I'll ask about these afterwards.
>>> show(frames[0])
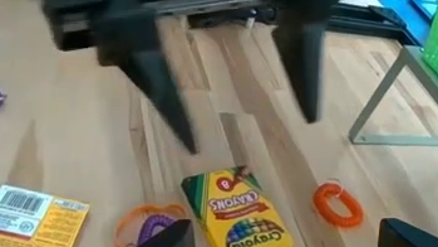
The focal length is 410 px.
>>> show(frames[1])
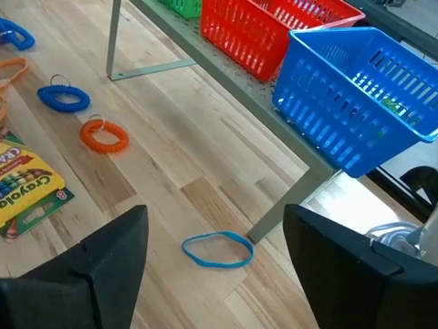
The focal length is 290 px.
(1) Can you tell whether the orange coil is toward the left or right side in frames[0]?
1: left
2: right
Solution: 2
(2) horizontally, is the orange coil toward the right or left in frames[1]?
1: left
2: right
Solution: 1
